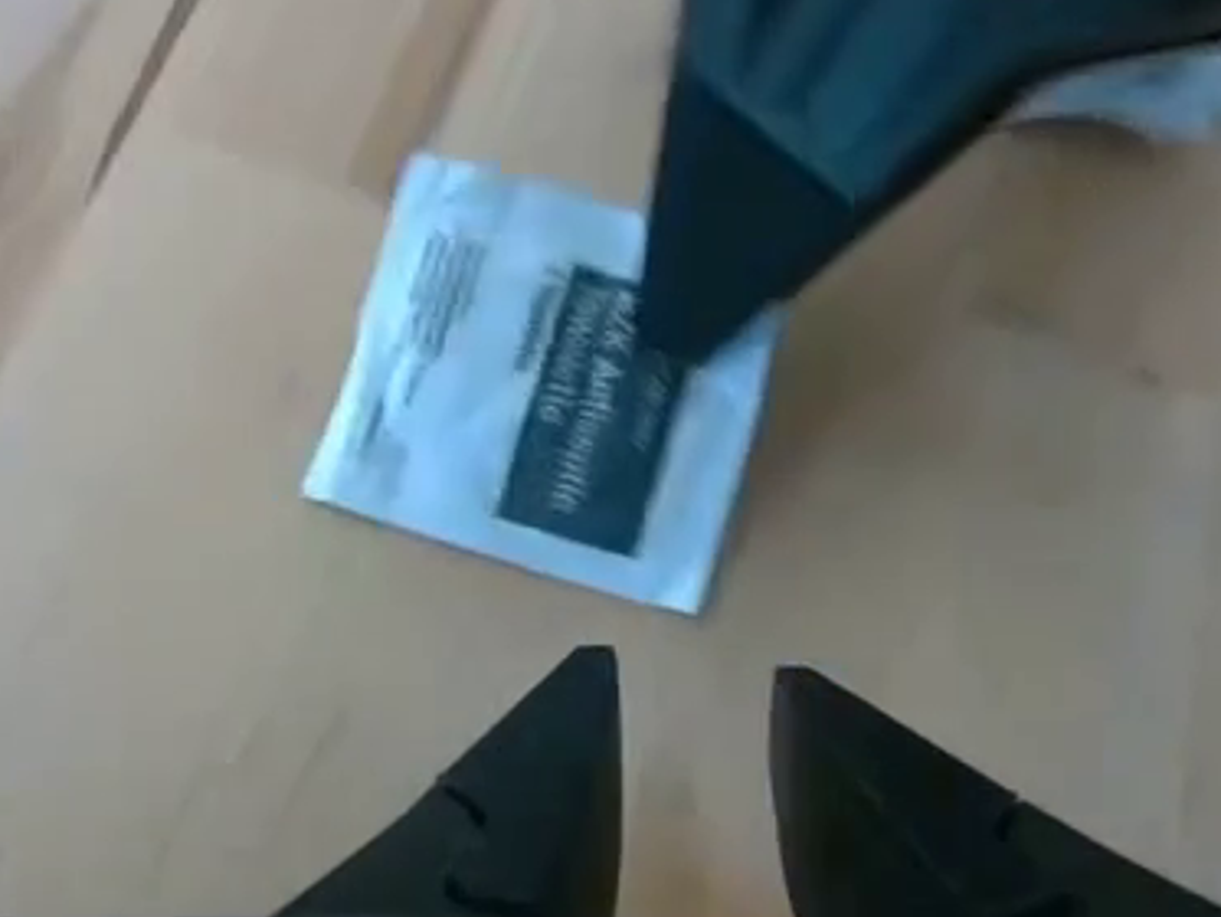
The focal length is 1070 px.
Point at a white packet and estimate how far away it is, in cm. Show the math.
Location: (531, 443)
Endpoints: (360, 318), (749, 444)
Span in the image = sqrt((749 - 360)**2 + (444 - 318)**2) = 409 px
True span ~ 6.0 cm
Distance from the camera = focal length * true span / span in the image = 1070 * 6.0 / 409 = 15.7 cm
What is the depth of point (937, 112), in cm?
10.4
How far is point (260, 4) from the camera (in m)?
0.171
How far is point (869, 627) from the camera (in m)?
0.151
